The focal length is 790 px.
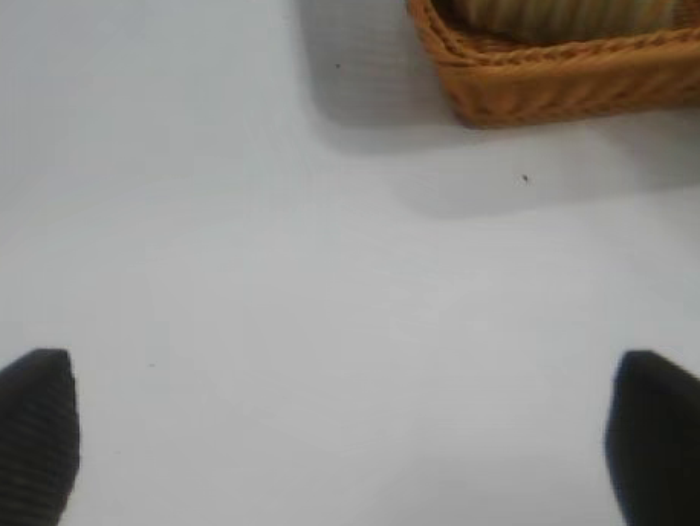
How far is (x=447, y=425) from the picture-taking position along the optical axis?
0.346m

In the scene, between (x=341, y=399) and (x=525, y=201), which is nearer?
(x=341, y=399)

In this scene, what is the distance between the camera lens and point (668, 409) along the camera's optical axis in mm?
105

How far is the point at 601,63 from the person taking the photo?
37.7cm

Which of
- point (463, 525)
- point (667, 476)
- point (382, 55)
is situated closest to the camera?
point (667, 476)

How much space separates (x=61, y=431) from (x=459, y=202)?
31.8 centimetres

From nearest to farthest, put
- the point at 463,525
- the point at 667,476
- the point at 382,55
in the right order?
the point at 667,476, the point at 463,525, the point at 382,55

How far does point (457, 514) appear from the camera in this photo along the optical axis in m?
0.325

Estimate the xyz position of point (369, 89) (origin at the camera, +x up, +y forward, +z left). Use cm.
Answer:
(10.2, 46.2, -1.1)

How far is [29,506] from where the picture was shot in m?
0.109

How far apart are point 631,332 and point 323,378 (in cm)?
14.5

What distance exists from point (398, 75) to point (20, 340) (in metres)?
0.253

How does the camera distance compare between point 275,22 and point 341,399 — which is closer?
point 341,399

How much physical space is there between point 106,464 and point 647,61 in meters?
0.311

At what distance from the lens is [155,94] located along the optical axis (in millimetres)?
462

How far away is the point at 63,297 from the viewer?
388mm

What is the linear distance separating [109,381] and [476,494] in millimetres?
169

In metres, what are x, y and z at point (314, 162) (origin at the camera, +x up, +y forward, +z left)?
(0.055, 0.431, 0.020)

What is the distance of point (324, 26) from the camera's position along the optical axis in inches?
19.45

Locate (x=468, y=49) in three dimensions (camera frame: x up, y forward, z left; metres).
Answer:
(0.102, 0.375, -0.057)

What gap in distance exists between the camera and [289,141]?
440mm

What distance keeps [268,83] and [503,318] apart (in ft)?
0.663

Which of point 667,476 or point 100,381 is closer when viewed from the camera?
point 667,476
